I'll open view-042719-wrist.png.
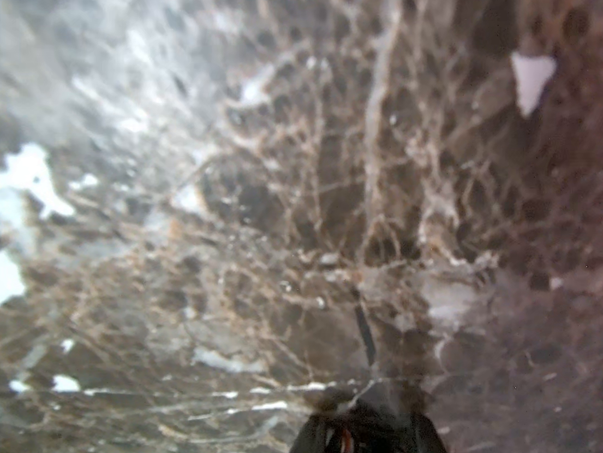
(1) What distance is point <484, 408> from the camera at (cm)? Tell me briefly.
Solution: Approximately 8.7 cm.
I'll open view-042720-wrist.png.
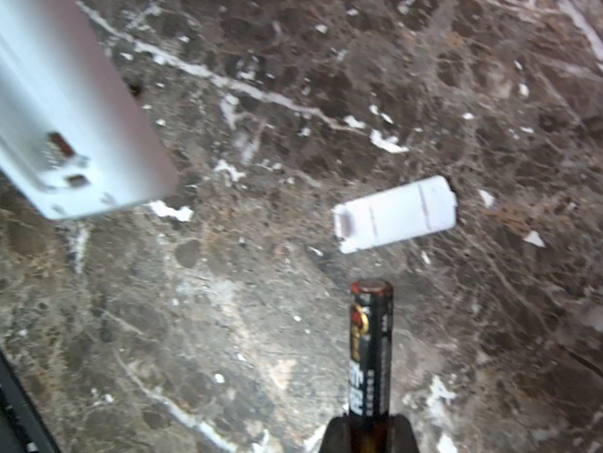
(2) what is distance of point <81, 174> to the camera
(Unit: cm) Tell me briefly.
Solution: 13.6 cm from the camera.
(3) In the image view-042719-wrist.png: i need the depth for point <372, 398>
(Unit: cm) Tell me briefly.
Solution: Its depth is about 8.8 cm.
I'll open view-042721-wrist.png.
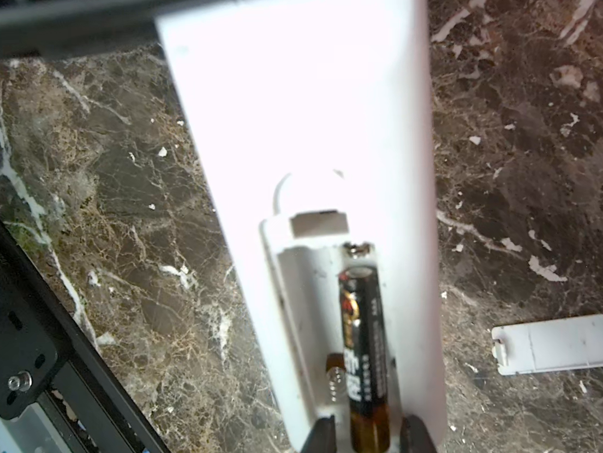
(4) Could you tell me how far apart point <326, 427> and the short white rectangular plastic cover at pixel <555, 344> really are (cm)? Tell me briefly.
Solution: My estimate is 16.2 cm.
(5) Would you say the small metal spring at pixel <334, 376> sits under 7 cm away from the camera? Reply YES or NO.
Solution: NO.
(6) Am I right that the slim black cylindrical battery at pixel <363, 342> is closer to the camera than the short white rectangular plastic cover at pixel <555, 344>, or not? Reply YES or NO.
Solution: YES.
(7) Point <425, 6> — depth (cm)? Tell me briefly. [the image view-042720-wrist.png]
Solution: I'd say 19.4 cm.
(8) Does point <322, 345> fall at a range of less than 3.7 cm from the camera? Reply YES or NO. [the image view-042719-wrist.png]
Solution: NO.
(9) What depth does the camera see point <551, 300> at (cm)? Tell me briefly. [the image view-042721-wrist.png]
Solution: Its depth is about 18.1 cm.
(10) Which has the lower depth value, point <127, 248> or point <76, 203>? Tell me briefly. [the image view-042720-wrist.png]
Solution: point <76, 203>
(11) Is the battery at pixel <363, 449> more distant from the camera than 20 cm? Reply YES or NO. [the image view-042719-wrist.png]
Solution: NO.
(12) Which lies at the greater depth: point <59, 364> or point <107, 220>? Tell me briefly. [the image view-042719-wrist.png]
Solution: point <59, 364>
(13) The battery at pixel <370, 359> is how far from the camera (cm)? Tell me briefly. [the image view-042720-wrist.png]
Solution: Looks like 8.4 cm.
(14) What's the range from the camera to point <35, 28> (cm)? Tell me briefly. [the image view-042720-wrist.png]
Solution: Maybe 11.0 cm.
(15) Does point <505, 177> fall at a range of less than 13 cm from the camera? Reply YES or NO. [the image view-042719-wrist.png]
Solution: YES.
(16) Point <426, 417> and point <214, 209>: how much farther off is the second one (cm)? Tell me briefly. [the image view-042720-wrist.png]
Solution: I'd say 6.3 cm.
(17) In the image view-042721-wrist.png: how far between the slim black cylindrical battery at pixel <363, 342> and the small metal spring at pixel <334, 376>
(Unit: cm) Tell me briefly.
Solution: Straight line: 1.9 cm.
